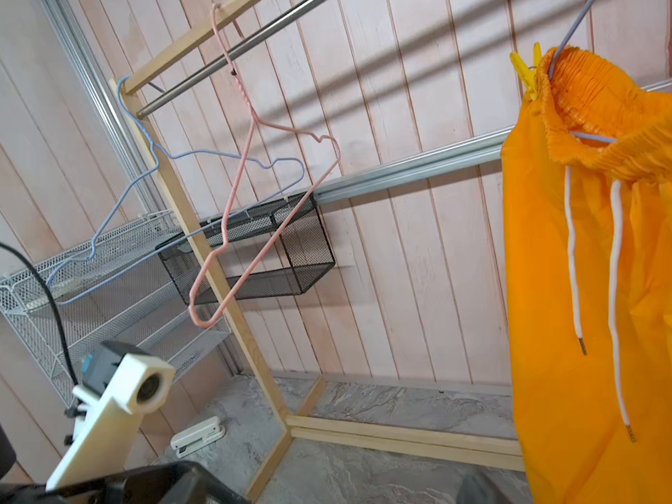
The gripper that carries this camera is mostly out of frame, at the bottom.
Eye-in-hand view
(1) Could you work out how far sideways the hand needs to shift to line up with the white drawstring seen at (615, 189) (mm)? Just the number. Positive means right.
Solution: +197
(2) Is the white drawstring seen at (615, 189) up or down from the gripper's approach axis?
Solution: up
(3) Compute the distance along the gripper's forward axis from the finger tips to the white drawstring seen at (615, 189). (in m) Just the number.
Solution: 0.201
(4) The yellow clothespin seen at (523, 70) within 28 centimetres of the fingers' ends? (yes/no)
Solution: no
